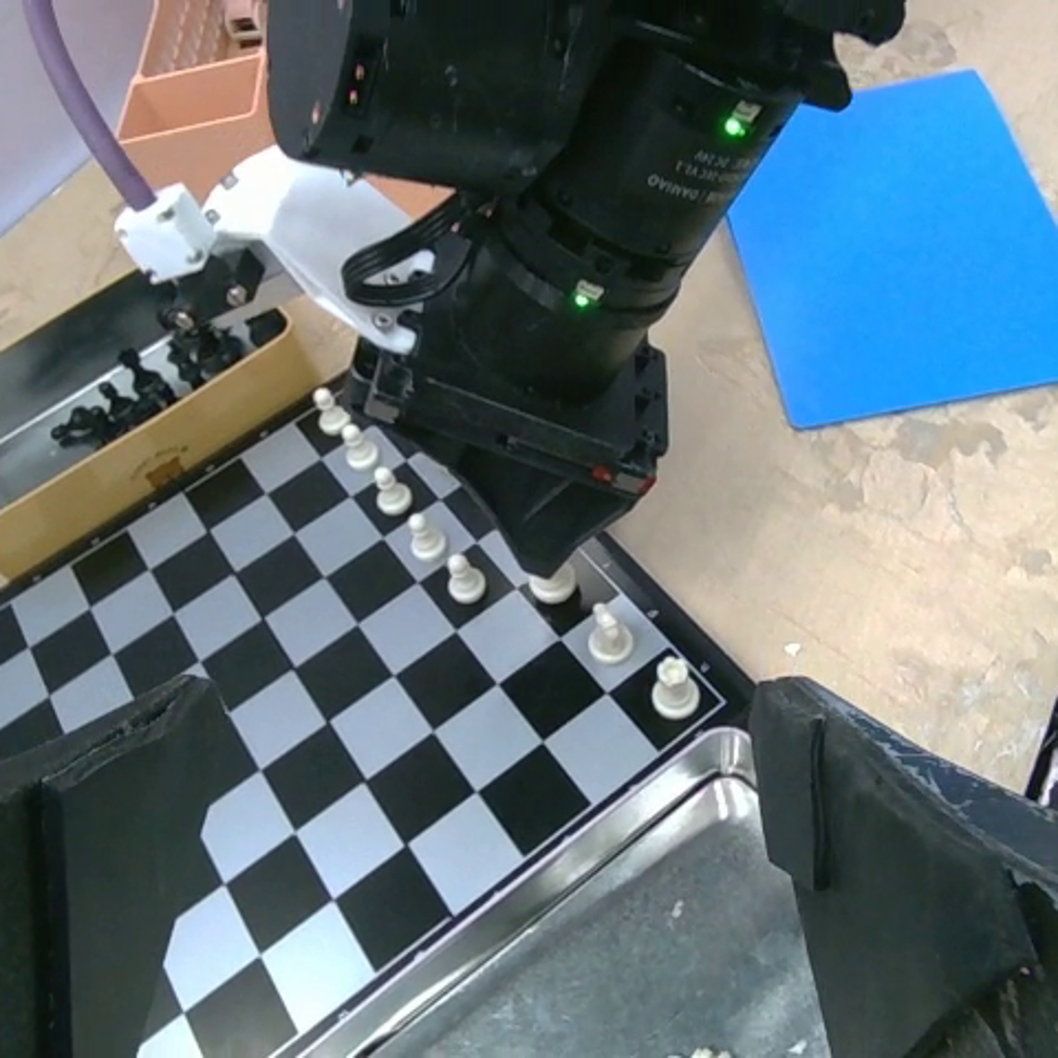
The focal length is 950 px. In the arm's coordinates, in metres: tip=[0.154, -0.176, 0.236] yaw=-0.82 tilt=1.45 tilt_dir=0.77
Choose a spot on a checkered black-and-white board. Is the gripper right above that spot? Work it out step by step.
Checkered black-and-white board: at (439, 726)
Going straight down, the gripper lands at: (640, 973)
Offset right in the picture ≈ -0.072 m
Offset up in the picture ≈ 0.091 m
Picture right, in the arm's axes = (cos(yaw), sin(yaw)) = (cos(-0.82), sin(-0.82)) = (0.682, -0.731)
Picture up, in the arm's axes = (-sin(yaw), cos(yaw)) = (0.731, 0.682)
Move = offset right · picture right + offset up · picture up = -0.072 · (0.682, -0.731) + 0.091 · (0.731, 0.682) = (0.017, 0.115) m
Target = tip + move = (0.154, -0.176) + (0.017, 0.115) = (0.171, -0.061) m
Length of the move = √(0.017² + 0.115²) = 0.116 m
Lined up (within 0.02 m)? 0.116 ≥ 0.02, so no
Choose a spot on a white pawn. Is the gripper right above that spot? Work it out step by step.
White pawn: at (673, 693)
Going straight down, the gripper lands at: (640, 973)
Offset right in the picture ≈ 0.021 m
Offset up in the picture ≈ 0.094 m
Picture right, in the arm's axes = (cos(yaw), sin(yaw)) = (cos(-0.82), sin(-0.82)) = (0.682, -0.731)
Picture up, in the arm's axes = (-sin(yaw), cos(yaw)) = (0.731, 0.682)
Move = offset right · picture right + offset up · picture up = 0.021 · (0.682, -0.731) + 0.094 · (0.731, 0.682) = (0.083, 0.049) m
Target = tip + move = (0.154, -0.176) + (0.083, 0.049) = (0.237, -0.127) m
Length of the move = √(0.083² + 0.049²) = 0.096 m
Lined up (within 0.02 m)? 0.096 ≥ 0.02, so no
